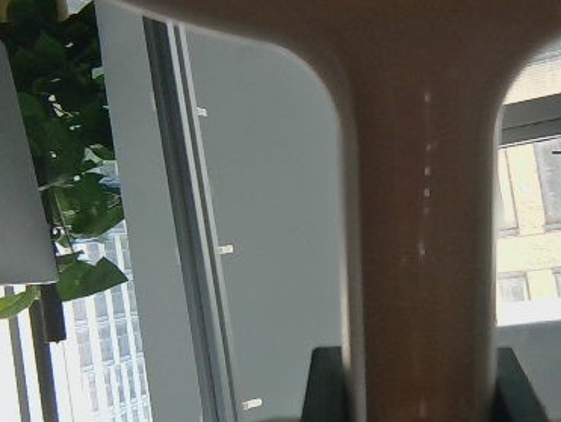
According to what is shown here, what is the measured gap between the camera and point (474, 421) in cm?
13.3

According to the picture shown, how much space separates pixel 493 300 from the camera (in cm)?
13.5

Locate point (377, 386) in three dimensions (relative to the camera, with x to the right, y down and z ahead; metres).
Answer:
(0.018, 0.034, 0.134)

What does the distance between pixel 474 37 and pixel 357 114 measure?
27mm

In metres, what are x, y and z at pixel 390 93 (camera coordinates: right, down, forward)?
(0.021, -0.022, 0.132)

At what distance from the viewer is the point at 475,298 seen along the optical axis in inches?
5.19

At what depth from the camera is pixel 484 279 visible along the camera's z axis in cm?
13.2

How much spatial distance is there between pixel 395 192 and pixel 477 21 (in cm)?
3.8

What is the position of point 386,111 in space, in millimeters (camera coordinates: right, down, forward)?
(20, -19, 132)

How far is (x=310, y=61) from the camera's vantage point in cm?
14.5

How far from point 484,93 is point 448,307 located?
4.1 cm

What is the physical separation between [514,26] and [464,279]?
0.167 feet

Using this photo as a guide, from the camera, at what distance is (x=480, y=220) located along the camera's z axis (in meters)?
0.131

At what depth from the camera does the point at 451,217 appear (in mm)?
130

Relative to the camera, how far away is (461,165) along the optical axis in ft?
0.424

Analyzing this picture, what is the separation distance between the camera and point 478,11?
0.136 metres

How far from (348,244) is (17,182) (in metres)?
0.788

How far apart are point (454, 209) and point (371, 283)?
2.1cm
